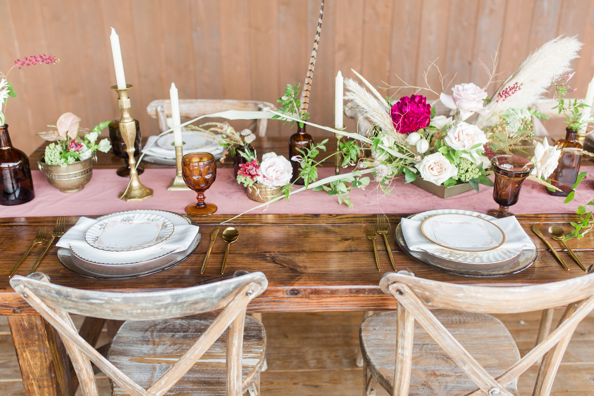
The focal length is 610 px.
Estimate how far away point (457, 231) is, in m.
1.395
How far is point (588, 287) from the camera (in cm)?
107.9
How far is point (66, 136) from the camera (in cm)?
160.4
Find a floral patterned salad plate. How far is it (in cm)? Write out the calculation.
Position in the image: (129, 231)
Endpoints: (84, 237), (173, 226)
Apparent size = √((173 - 84)² + (237 - 226)²) = 90 px
Actual size ≈ 20.4 cm
Depth = focal length × actual size / apparent size = 610 × 20.4 / 90 = 138.3 cm
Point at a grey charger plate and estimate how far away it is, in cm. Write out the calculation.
Position in the image: (470, 267)
Endpoints: (400, 247), (531, 265)
Apparent size = √((531 - 400)² + (265 - 247)²) = 132 px
Actual size ≈ 27.8 cm
Depth = focal length × actual size / apparent size = 610 × 27.8 / 132 = 128.5 cm
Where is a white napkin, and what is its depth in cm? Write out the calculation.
Position in the image: (169, 243)
Endpoints: (58, 241), (191, 241)
Apparent size = 191 - 58 = 133 px
Actual size ≈ 29.5 cm
Depth = focal length × actual size / apparent size = 610 × 29.5 / 133 = 135.3 cm
